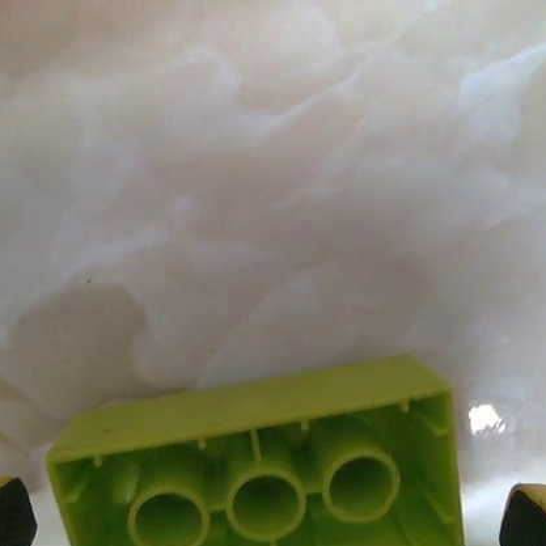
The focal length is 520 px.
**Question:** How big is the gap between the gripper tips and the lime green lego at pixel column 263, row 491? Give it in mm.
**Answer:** 4mm

